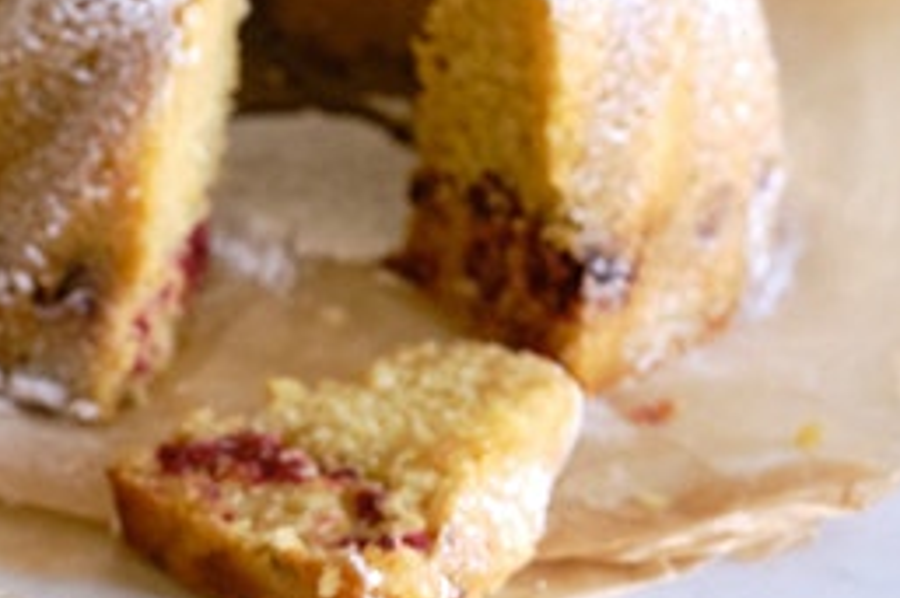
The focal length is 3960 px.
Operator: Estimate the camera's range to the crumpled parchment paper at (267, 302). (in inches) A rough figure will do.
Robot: 36in
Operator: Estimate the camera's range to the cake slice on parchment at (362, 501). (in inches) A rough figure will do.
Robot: 32in
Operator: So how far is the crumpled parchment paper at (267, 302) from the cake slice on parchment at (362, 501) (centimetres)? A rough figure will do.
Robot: 11cm
